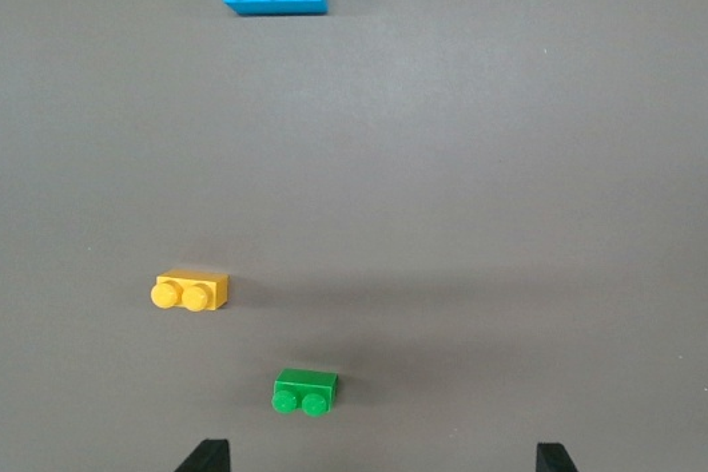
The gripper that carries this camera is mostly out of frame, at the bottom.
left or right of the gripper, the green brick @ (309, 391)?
left
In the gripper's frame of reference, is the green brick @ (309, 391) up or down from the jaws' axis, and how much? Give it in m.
down 0.118 m
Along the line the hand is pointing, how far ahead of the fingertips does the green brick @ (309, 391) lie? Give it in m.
0.390 m
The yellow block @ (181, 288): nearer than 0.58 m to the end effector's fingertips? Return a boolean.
true
